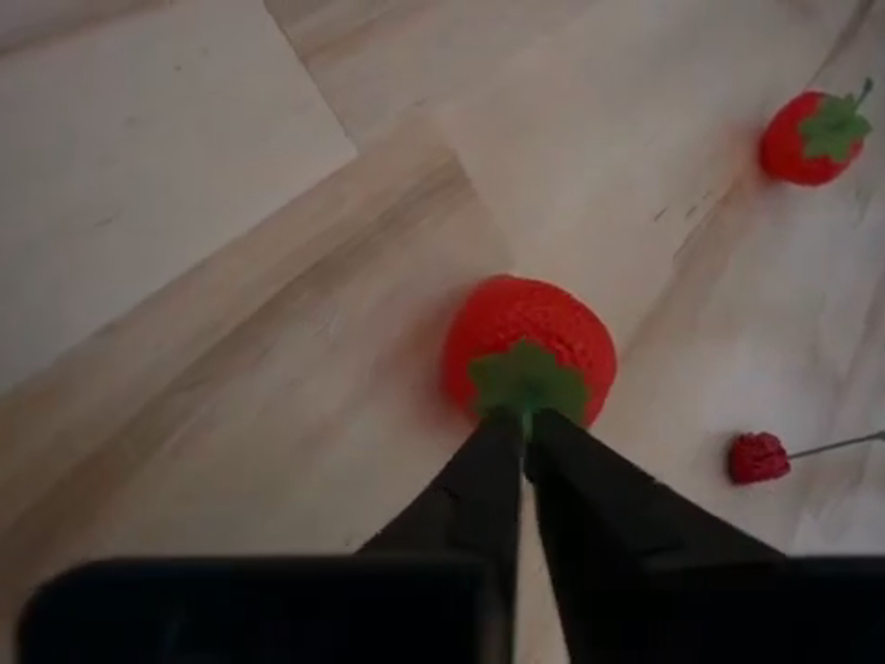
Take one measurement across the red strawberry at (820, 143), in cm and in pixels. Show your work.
Real size ≈ 3.9 cm
Endpoints: (810, 93), (828, 182)
Size in pixels = sqrt((828 - 810)^2 + (182 - 93)^2) = 91 px
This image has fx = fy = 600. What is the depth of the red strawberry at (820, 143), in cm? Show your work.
Distance = focal length * real size / size in pixels = 600 * 3.9 / 91 = 25.7 cm
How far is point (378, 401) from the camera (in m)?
0.139
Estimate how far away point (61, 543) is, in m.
0.099
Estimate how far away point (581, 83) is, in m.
0.196
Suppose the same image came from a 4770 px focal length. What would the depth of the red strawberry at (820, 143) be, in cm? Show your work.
Distance = focal length * real size / size in pixels = 4770 * 3.9 / 91 = 204.4 cm
